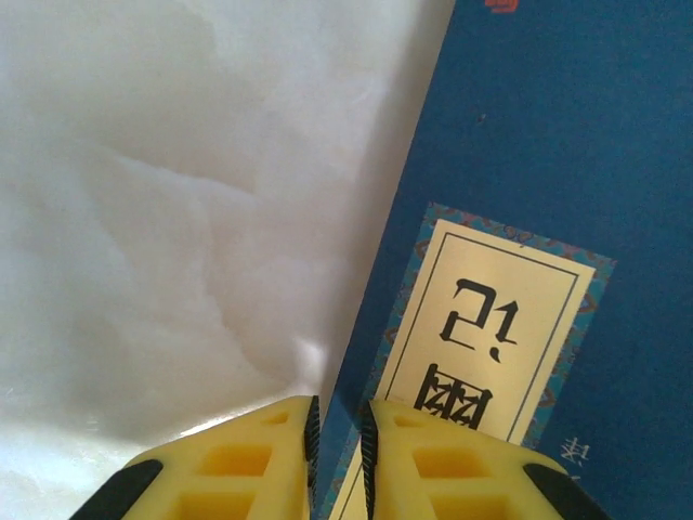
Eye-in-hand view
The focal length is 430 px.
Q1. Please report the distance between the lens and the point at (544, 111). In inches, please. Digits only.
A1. 2.8

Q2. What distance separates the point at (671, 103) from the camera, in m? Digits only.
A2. 0.066

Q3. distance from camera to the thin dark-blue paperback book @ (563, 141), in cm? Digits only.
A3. 7.1

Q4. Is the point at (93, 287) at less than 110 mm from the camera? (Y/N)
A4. Y

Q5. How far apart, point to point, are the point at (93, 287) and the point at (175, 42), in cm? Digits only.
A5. 4.2

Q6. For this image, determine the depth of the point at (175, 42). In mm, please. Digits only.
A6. 65

